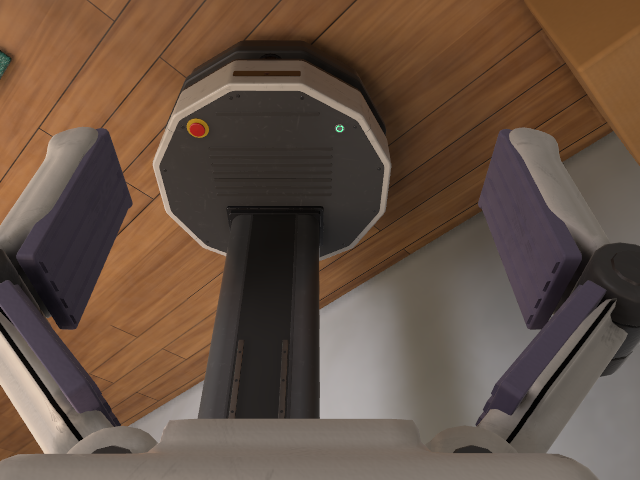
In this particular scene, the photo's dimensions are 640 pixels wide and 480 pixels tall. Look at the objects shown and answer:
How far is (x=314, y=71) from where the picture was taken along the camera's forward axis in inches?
42.93

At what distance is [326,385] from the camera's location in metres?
1.718

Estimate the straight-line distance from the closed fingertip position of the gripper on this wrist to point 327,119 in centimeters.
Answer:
97.6

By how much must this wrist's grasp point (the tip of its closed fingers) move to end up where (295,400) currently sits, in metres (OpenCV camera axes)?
(-0.039, 0.303, 0.764)

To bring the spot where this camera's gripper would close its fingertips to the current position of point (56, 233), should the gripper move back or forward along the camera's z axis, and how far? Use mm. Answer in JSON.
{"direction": "back", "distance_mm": 33}

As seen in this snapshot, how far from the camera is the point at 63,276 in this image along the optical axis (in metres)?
0.104

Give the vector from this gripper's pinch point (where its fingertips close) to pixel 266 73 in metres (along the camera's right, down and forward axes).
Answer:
(-0.107, -0.324, 0.915)

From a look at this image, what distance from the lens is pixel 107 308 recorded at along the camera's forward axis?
195.8 cm

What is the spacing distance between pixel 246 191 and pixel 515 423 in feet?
3.833

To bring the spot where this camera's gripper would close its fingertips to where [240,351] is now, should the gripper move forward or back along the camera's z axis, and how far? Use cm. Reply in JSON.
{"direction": "forward", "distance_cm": 83.0}

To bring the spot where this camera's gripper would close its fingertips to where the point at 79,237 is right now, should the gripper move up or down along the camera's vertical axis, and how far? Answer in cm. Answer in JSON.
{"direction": "down", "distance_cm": 1.9}

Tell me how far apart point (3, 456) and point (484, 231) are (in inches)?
118.31

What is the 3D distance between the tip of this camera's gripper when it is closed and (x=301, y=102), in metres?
0.956

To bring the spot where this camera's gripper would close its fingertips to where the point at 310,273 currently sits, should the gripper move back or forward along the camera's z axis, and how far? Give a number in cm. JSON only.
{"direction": "forward", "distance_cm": 98.1}

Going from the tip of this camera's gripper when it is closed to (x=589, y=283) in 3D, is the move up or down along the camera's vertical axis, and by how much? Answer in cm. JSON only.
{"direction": "down", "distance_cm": 2.8}

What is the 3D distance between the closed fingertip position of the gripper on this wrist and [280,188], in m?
1.086

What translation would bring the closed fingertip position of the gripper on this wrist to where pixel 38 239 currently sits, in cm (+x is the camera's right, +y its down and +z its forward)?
(-5.0, 2.0, -3.7)

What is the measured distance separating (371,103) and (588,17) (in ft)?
1.551

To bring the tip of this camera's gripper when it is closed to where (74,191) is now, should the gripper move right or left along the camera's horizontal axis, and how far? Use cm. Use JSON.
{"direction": "left", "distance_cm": 4.9}

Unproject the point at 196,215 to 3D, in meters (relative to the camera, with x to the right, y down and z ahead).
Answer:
(-0.309, -0.061, 1.274)
